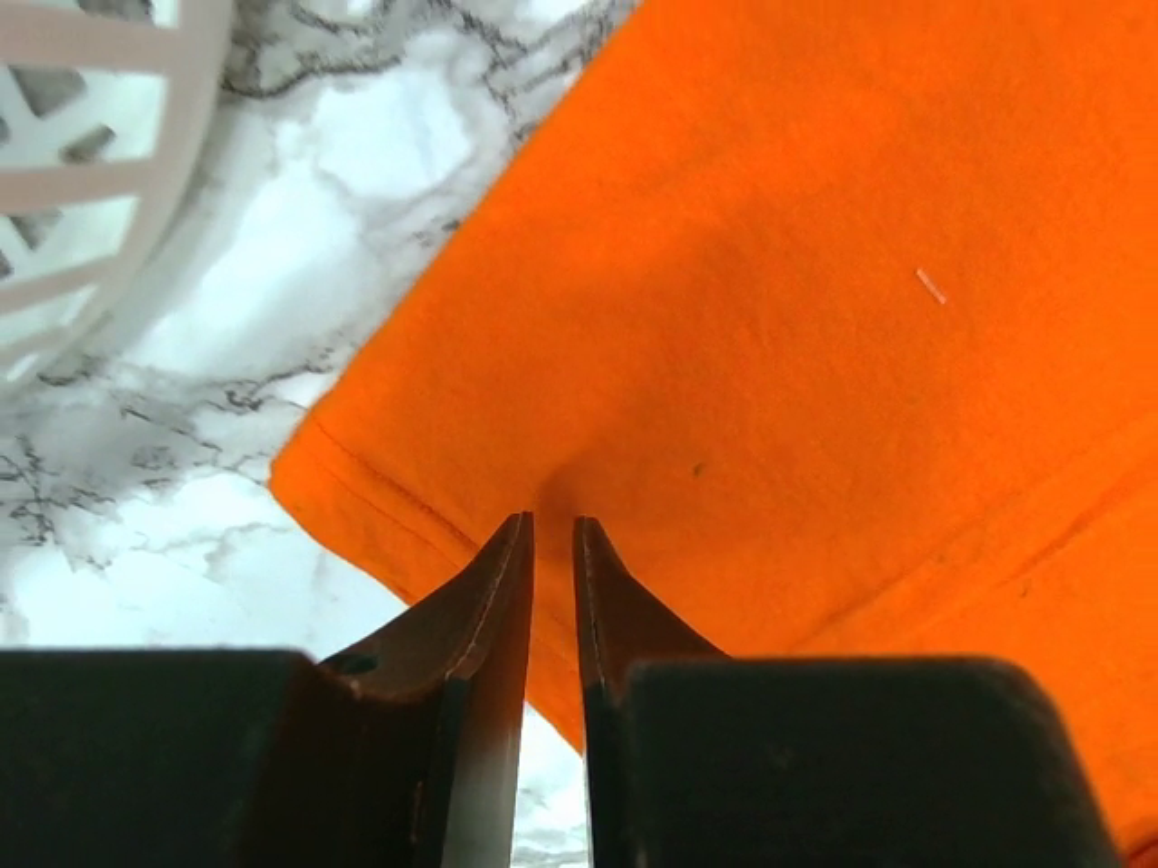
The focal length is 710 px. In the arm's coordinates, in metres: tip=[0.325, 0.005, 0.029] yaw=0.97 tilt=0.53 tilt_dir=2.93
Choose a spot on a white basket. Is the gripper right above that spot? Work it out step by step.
White basket: at (98, 225)
Spot straight below the gripper: (565, 509)
Error right in the image ~ -0.073 m
Error up in the image ~ 0.063 m
Image right, in the arm's axes = (cos(yaw), sin(yaw)) = (cos(0.97), sin(0.97)) = (0.565, 0.825)
Image up, in the arm's axes = (-sin(yaw), cos(yaw)) = (-0.825, 0.565)
Move = error right * image right + error up * image up = -0.073 * (0.565, 0.825) + 0.063 * (-0.825, 0.565) = (-0.093, -0.025) m
New position = tip + move = (0.325, 0.005) + (-0.093, -0.025) = (0.232, -0.020) m
Length of the move = sqrt((-0.093)**2 + (-0.025)**2) = 0.096 m
Lined up (within 0.02 m)? 0.096 >= 0.02, so no
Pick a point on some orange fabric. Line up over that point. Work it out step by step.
Orange fabric: at (681, 339)
Spot straight below the gripper: (565, 509)
Error right in the image ~ 0.024 m
Error up in the image ~ 0.039 m
Image right, in the arm's axes = (cos(yaw), sin(yaw)) = (cos(0.97), sin(0.97)) = (0.565, 0.825)
Image up, in the arm's axes = (-sin(yaw), cos(yaw)) = (-0.825, 0.565)
Move = error right * image right + error up * image up = 0.024 * (0.565, 0.825) + 0.039 * (-0.825, 0.565) = (-0.019, 0.042) m
New position = tip + move = (0.325, 0.005) + (-0.019, 0.042) = (0.306, 0.047) m
Length of the move = sqrt((-0.019)**2 + 0.042**2) = 0.046 m
Lined up already (within 0.02 m)? 0.046 >= 0.02, so no
